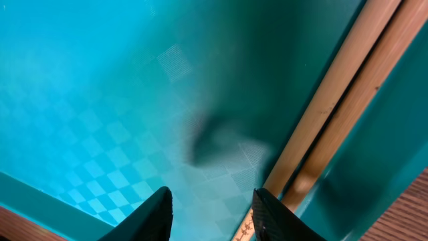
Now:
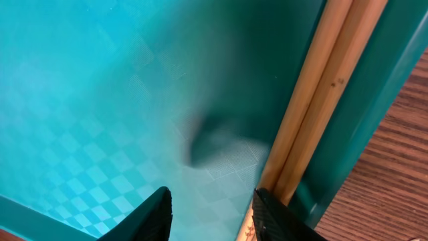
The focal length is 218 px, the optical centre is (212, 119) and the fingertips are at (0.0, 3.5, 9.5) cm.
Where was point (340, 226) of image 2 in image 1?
[390, 223]
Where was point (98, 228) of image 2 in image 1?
[113, 215]
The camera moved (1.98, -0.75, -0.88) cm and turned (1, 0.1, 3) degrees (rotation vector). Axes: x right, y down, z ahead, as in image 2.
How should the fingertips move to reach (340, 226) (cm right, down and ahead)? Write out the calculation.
In image 1: (390, 223)
Lens distortion: small
Without the rotation = (390, 223) rotated by (-1, -0.1, -3) degrees = (396, 218)
Parallax in x = 396 - 340 = 56 px
Pixels from centre = 396 - 212 = 184 px
Depth = (focal length * move right - pixels from centre * move ahead) / parallax = (218 * 1.98 - 184 * (-0.88)) / 56 = (431.64 - (-161.92)) / 56 = 593.56 / 56 = 10.6 cm
Right of the camera = (x - centre x) * depth / focal length = (340 - 212) * 10.6 / 218 = 6.2 cm
Down from the camera = (y - centre y) * depth / focal length = (226 - 119) * 10.6 / 218 = 5.2 cm
From the fingertips = (right, down, depth) - fingertips = (6.2, 5.2, 10.6) - (0.0, 3.5, 9.5) = (6.2, 1.7, 1.1) cm
Is that point where the fingertips would close? no
